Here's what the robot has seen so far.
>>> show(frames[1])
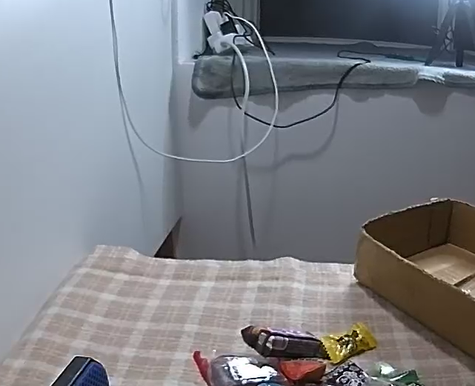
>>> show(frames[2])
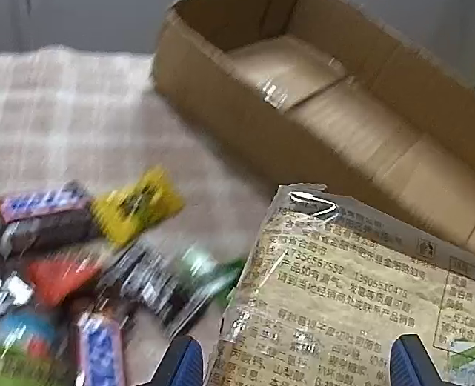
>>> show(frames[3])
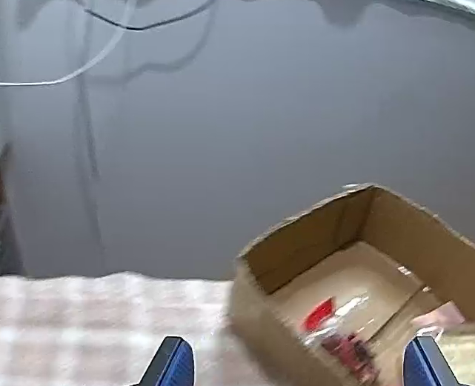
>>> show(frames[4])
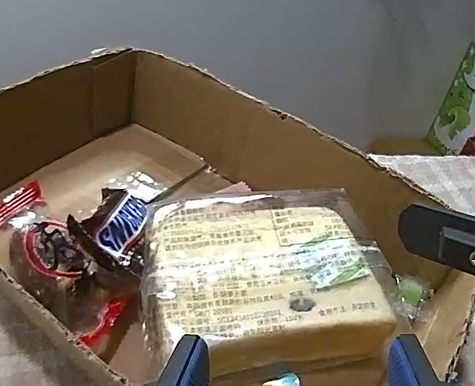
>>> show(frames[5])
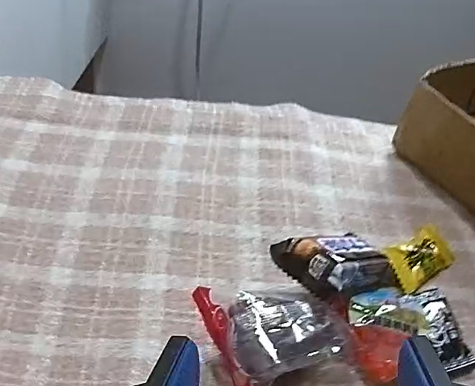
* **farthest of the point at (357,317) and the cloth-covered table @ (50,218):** cloth-covered table @ (50,218)
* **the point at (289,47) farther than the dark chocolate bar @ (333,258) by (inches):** 21.0
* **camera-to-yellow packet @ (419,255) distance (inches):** 9.4
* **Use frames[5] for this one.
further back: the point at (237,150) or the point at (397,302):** point at (237,150)
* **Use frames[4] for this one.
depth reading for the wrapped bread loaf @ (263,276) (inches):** 7.7
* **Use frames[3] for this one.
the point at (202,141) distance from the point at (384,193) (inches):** 15.8
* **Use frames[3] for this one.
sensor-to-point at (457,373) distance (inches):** 9.8
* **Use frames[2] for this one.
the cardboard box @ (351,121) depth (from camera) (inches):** 13.7
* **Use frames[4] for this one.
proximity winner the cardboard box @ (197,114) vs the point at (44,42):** cardboard box @ (197,114)
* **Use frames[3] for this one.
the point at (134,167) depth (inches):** 29.1
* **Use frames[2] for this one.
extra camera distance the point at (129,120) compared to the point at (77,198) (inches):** 2.4
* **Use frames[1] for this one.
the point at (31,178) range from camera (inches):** 17.3
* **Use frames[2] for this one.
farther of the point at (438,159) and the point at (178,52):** point at (438,159)
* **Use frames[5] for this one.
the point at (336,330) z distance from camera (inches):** 7.0
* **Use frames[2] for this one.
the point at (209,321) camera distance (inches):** 8.6
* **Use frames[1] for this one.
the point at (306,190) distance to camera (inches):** 35.6
